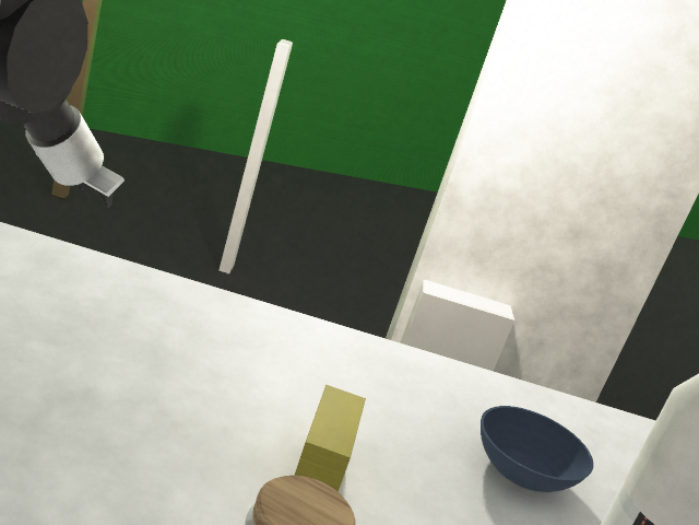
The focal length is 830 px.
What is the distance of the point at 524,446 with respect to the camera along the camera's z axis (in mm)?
912

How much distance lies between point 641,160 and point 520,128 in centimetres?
27.3

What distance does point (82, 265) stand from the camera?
3.285ft

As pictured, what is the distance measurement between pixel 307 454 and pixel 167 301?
0.347m

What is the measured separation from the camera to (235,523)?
2.233 feet

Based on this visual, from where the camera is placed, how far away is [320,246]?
2.962m

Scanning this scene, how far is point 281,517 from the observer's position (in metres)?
0.508

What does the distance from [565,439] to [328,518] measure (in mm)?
456

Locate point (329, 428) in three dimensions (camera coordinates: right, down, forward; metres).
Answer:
(-0.018, 0.147, 0.737)

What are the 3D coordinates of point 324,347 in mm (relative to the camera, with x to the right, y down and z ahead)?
(-30, 102, 997)

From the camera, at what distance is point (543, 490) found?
0.832 meters

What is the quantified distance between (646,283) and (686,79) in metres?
0.468

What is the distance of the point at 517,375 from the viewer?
2069mm

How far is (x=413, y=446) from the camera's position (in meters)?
0.862

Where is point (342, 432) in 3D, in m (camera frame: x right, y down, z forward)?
(-0.006, 0.151, 0.737)

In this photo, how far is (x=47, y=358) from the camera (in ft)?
2.648
